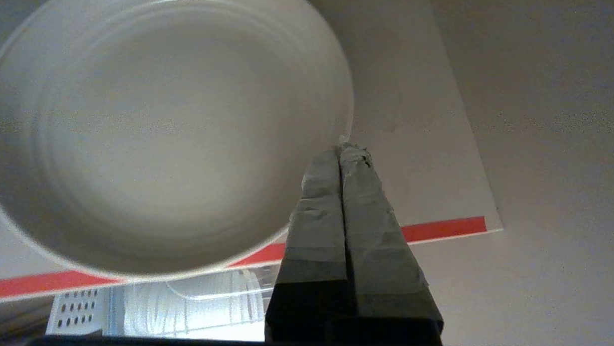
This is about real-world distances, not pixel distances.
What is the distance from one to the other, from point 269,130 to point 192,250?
0.286 ft

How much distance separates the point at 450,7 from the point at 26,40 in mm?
282

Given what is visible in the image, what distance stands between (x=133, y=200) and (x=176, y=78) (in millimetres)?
87

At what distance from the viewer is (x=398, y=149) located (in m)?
0.211

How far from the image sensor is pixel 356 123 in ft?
0.714

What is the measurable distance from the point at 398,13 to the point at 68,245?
264mm

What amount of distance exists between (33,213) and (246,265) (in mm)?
111

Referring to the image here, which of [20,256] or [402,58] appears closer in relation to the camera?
[20,256]

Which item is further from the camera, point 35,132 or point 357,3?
point 357,3

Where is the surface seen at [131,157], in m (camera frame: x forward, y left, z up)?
(0.201, 0.109, 0.010)

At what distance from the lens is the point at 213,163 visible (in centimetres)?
20.3

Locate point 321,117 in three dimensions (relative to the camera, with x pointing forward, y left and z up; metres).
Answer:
(0.209, -0.009, 0.036)

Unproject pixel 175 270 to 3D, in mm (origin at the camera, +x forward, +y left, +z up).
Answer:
(158, 64, -47)

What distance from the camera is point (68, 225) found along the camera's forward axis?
17.1cm

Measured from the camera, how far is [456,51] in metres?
0.235

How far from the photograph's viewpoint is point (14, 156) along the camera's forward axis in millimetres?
178

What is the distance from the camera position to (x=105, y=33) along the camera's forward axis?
0.720 ft

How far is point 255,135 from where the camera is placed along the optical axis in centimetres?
21.1

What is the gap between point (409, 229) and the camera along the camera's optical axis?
0.194m

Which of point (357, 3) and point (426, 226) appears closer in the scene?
point (426, 226)

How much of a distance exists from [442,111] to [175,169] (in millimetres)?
180
